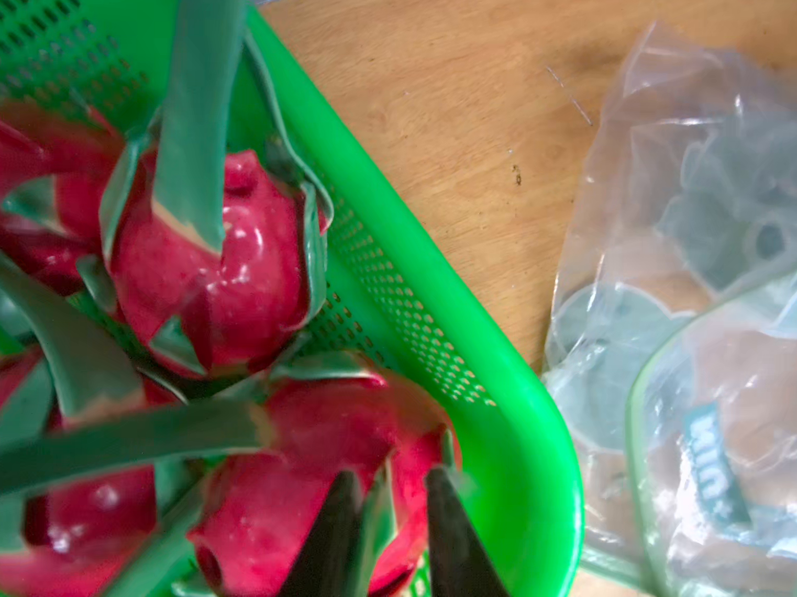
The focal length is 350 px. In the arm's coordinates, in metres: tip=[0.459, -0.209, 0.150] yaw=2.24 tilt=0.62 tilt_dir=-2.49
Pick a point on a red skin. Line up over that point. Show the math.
Red skin: at (237, 297)
Going straight down, the gripper lands at: (383, 450)
Error right in the picture: about -0.058 m
Error up in the picture: about 0.054 m
Picture right, in the arm's axes = (cos(yaw), sin(yaw)) = (cos(2.24), sin(2.24)) = (-0.620, 0.784)
Picture up, in the arm's axes = (-sin(yaw), cos(yaw)) = (-0.784, -0.620)
Move = error right * picture right + error up * picture up = -0.058 * (-0.620, 0.784) + 0.054 * (-0.784, -0.620) = (-0.006, -0.079) m
Target = tip + move = (0.459, -0.209) + (-0.006, -0.079) = (0.453, -0.288) m
Distance to move = sqrt((-0.006)^2 + (-0.079)^2) = 0.079 m
Lined up already (within 0.02 m)? 0.079 >= 0.02, so no
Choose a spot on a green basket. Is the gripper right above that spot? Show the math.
Green basket: at (21, 33)
Going straight down, the gripper lands at: (383, 450)
Error right in the picture: about -0.181 m
Error up in the picture: about 0.181 m
Picture right, in the arm's axes = (cos(yaw), sin(yaw)) = (cos(2.24), sin(2.24)) = (-0.620, 0.784)
Picture up, in the arm's axes = (-sin(yaw), cos(yaw)) = (-0.784, -0.620)
Move = error right * picture right + error up * picture up = -0.181 * (-0.620, 0.784) + 0.181 * (-0.784, -0.620) = (-0.030, -0.254) m
Target = tip + move = (0.459, -0.209) + (-0.030, -0.254) = (0.429, -0.463) m
Distance to move = sqrt((-0.030)^2 + (-0.254)^2) = 0.256 m
Lined up (within 0.02 m)? 0.256 >= 0.02, so no
